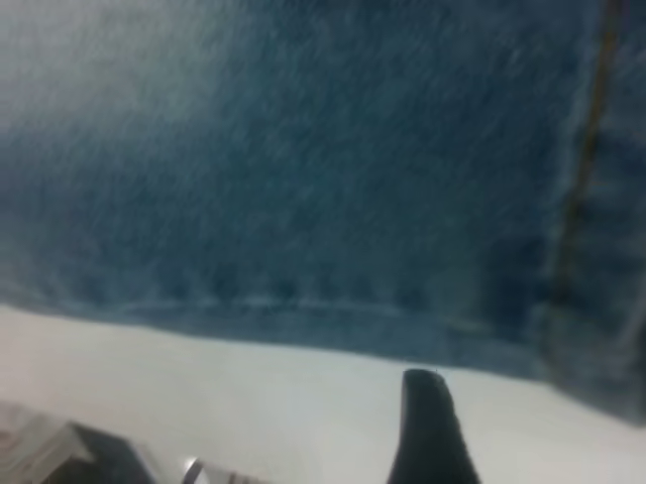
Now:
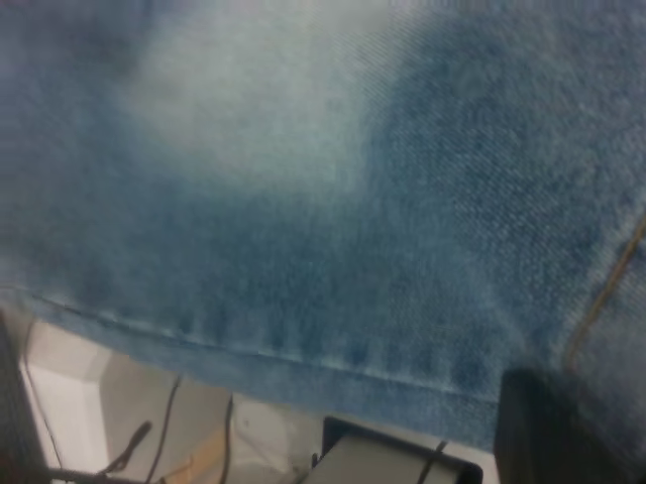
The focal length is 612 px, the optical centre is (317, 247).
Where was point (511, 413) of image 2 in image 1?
on the gripper
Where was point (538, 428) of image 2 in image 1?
on the gripper
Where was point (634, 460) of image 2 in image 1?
on the gripper
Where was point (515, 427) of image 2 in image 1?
on the gripper
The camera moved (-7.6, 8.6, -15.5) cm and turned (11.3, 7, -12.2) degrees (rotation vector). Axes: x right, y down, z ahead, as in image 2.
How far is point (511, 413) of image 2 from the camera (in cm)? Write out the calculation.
Match in image 1: it moves with the camera, so can't triangulate
Depth by eye ≈ 10.9 cm
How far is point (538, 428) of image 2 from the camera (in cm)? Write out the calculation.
Match in image 1: it moves with the camera, so can't triangulate
Depth by eye ≈ 9.9 cm
